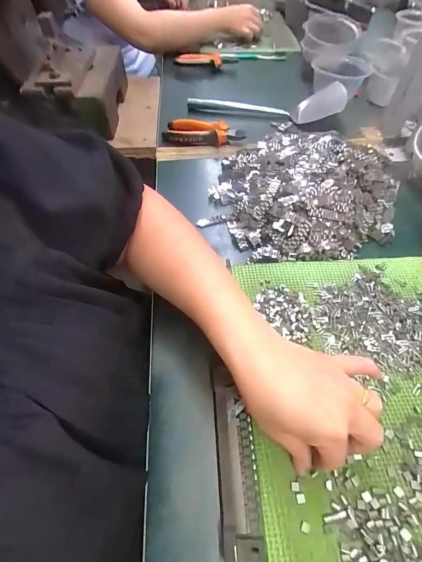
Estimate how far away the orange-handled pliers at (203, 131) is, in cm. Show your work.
Opposite edges: (161, 132), (245, 135)
Physical size parallel to the image plane ≈ 15.2 cm
Size in the image = √((245 − 161)² + (135 − 132)²) = 84 px
Focal length ≈ 290 px
Distance = focal length × physical size ÷ size in the image = 290 × 15.2 ÷ 84 = 52.5 cm
